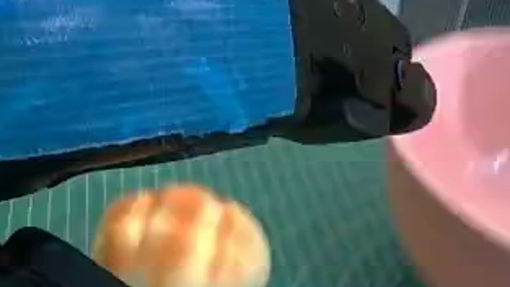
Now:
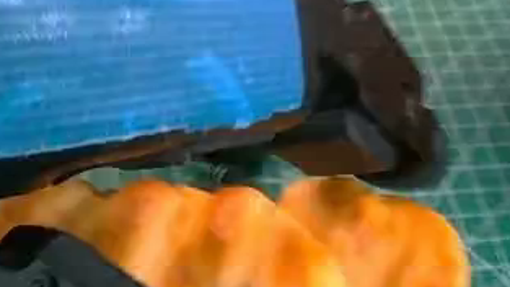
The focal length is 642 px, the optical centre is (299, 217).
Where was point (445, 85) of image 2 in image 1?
out of view
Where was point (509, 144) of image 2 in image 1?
out of view
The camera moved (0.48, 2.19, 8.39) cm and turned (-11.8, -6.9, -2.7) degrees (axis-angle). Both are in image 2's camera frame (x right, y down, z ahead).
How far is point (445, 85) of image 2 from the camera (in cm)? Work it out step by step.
Match in image 1: out of view, so can't triangulate
Depth: about 23.6 cm
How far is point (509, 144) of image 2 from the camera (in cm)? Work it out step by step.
Match in image 1: out of view, so can't triangulate
Depth: about 22.0 cm
